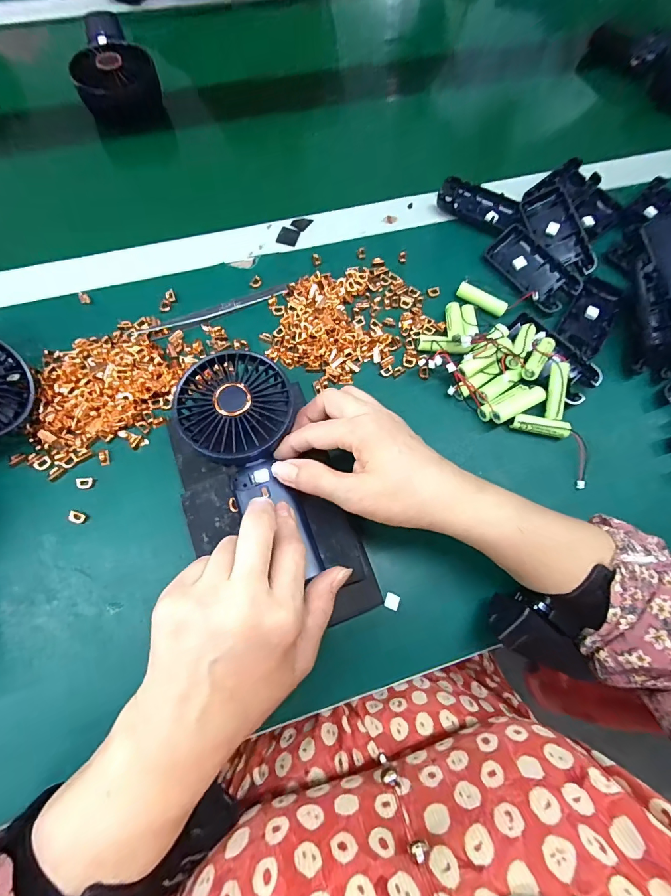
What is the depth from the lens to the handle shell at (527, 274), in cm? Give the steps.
Edge pixels: (497, 238), (569, 302)
Actual size across the view ≈ 9.5 cm
Apparent size = √((569 - 497)² + (302 - 238)²) = 96 px
Focal length ≈ 400 px
Depth = focal length · actual size / apparent size = 400 · 9.5 / 96 = 39.6 cm
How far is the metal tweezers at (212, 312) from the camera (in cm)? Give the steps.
Edge pixels: (132, 335), (289, 285)
Actual size across the view ≈ 15.2 cm
Apparent size = √((289 - 132)² + (335 - 285)²) = 165 px
Depth = focal length · actual size / apparent size = 400 · 15.2 / 165 = 36.8 cm
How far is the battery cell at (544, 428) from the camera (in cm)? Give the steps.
Edge pixels: (512, 421), (571, 432)
Actual size across the view ≈ 5.2 cm
Apparent size = √((571 - 512)² + (432 - 421)²) = 60 px
Depth = focal length · actual size / apparent size = 400 · 5.2 / 60 = 34.7 cm
